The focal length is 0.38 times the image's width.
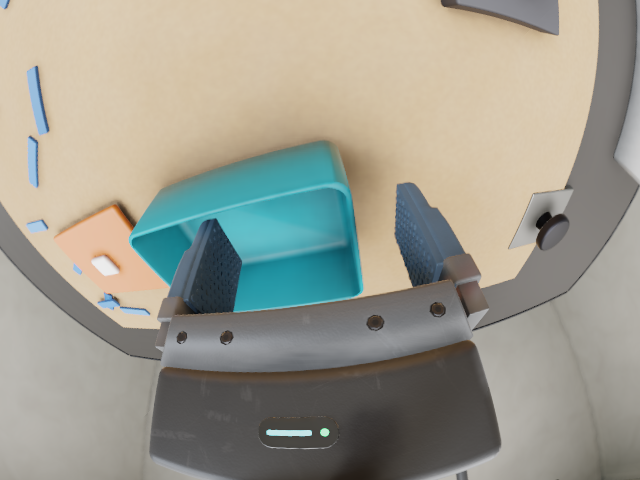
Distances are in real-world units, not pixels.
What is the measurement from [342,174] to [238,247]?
128 millimetres

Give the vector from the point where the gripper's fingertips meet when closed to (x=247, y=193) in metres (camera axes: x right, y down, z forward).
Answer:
(-0.029, -0.015, -0.020)

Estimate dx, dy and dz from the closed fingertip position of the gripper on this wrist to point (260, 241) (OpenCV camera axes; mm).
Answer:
(-44, 9, 68)

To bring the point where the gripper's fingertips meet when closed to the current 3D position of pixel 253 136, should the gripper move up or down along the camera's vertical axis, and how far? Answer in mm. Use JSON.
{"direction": "up", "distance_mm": 57}

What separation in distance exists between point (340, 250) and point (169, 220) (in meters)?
0.135

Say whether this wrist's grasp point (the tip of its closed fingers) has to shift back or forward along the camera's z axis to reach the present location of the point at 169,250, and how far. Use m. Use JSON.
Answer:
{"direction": "forward", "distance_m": 0.029}

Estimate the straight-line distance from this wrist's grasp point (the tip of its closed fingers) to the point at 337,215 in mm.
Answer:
57

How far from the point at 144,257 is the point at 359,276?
0.145 metres

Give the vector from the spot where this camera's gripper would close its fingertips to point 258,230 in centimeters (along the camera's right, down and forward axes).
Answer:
(-4.4, 0.0, 5.9)

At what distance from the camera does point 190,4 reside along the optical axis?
7.2cm

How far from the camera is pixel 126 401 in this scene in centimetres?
169.0

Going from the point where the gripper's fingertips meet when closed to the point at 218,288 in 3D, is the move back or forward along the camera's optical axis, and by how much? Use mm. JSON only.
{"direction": "back", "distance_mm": 19}

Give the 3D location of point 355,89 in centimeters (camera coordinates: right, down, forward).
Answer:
(2.0, -8.7, 12.0)

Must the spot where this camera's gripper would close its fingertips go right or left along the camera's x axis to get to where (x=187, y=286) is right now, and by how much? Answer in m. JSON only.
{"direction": "left", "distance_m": 0.050}

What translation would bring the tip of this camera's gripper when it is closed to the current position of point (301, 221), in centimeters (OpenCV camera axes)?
(-0.9, -0.7, 5.5)

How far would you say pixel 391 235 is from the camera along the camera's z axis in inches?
8.15

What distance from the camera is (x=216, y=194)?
119 millimetres

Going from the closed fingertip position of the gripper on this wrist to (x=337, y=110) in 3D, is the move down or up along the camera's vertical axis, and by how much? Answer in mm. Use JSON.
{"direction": "up", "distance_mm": 69}

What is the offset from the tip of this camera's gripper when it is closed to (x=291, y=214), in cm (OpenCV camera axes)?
(-1.6, -1.2, 4.9)

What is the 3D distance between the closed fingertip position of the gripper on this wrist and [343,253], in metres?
0.077
